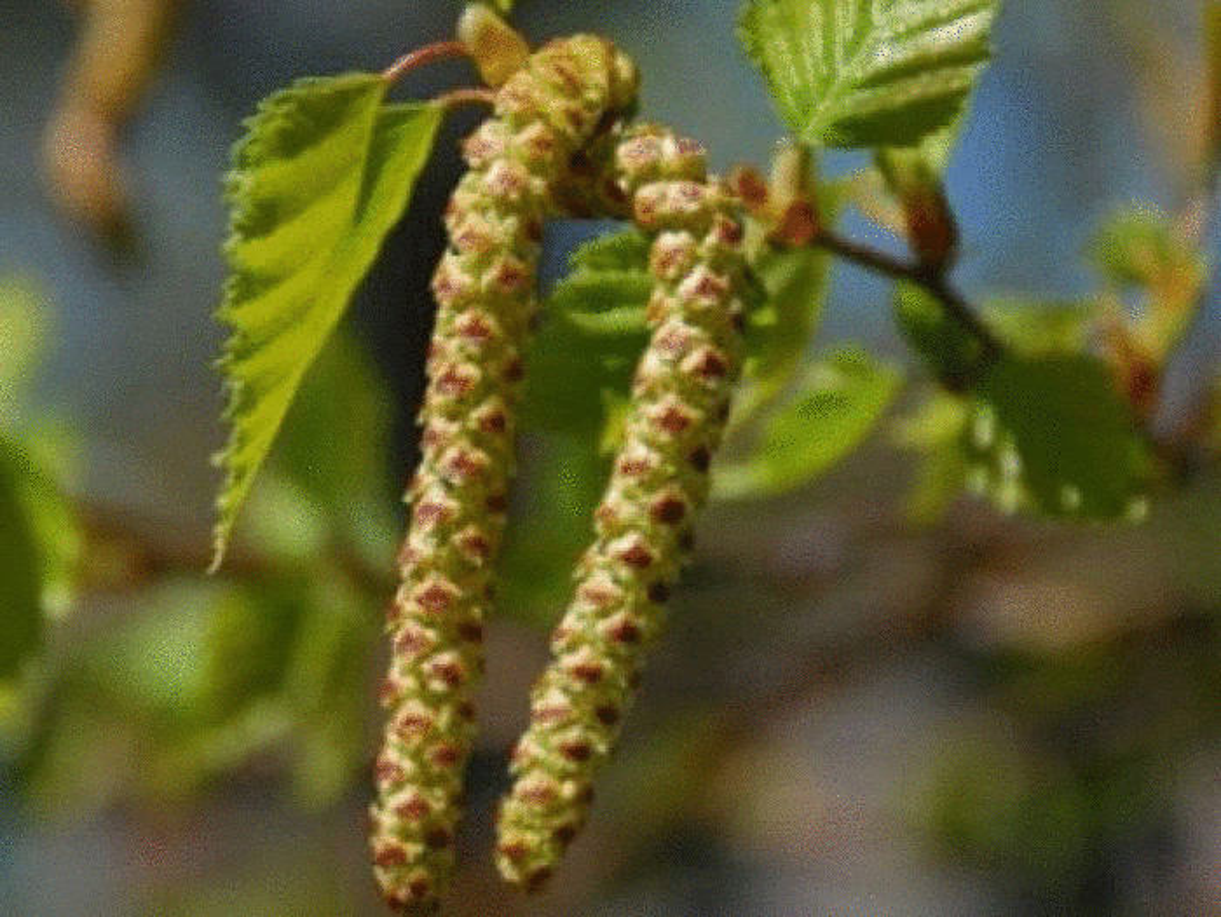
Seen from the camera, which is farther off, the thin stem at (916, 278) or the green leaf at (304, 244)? The thin stem.
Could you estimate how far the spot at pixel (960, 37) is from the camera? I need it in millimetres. 171 millimetres.
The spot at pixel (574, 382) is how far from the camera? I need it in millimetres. 186 millimetres.
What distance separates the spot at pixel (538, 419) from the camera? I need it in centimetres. 18.8 centimetres.
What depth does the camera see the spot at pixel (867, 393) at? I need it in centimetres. 20.9 centimetres.
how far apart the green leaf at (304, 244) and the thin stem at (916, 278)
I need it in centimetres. 4.7 centimetres.
